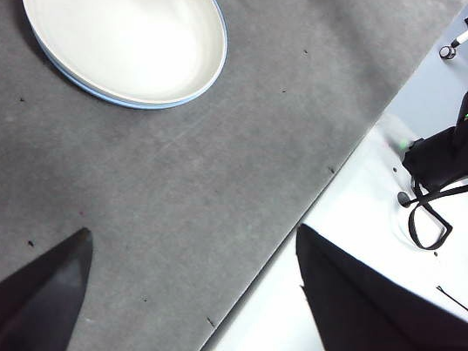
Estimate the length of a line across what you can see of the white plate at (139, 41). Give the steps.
Real span ≈ 19.8 cm
Edge pixels: (30, 20), (222, 20)
Span in the image = 222 - 30 = 192 px
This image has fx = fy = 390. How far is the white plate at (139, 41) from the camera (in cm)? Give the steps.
Distance = focal length · real span / span in the image = 390 · 19.8 / 192 = 40.2 cm
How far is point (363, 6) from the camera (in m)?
0.60
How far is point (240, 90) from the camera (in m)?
0.45
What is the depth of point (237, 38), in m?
0.48
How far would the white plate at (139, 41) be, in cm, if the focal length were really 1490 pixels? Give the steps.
Distance = focal length · real span / span in the image = 1490 · 19.8 / 192 = 153.7 cm
